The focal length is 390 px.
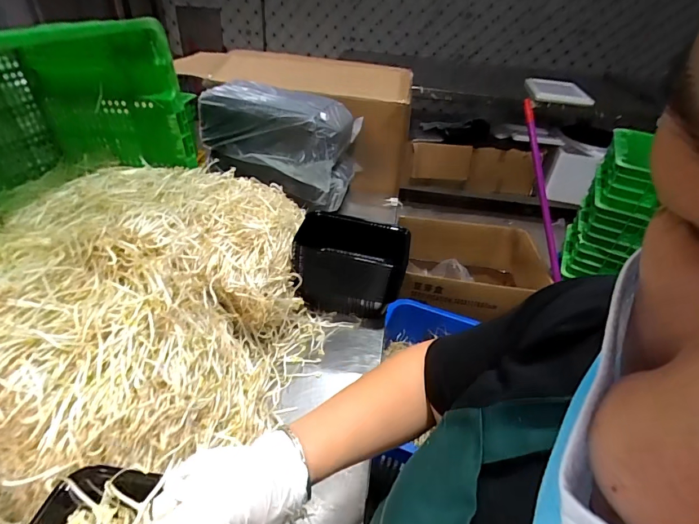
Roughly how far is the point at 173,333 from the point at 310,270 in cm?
22.0

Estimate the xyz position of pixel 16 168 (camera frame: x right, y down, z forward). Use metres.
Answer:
(-0.648, -0.181, 0.757)

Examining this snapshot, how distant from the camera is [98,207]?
606 millimetres

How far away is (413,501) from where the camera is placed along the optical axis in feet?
0.786

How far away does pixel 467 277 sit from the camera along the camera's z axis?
1.614m

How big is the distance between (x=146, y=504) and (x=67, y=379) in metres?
0.177

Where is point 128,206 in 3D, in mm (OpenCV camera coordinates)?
(-334, -84, 591)

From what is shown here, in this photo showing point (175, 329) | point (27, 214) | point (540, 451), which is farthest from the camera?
point (27, 214)

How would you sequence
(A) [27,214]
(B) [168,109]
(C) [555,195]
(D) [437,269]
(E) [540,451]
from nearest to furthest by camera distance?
(E) [540,451]
(A) [27,214]
(B) [168,109]
(D) [437,269]
(C) [555,195]

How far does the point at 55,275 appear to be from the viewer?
46.0 centimetres

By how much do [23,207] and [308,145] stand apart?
49.4 centimetres

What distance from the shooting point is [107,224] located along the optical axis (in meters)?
0.554

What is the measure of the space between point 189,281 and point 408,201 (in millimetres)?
2346

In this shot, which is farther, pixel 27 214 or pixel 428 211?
pixel 428 211

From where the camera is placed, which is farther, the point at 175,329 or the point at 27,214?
the point at 27,214

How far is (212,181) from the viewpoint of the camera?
70.0 cm

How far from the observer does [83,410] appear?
0.372 metres

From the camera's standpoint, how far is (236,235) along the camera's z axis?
1.949 ft

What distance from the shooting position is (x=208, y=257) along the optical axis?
22.14 inches

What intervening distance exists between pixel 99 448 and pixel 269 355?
24.8cm

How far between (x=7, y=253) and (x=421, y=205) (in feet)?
8.171

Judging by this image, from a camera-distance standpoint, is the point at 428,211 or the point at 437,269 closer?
the point at 437,269

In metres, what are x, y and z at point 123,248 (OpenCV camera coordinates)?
(-0.299, -0.018, 0.515)
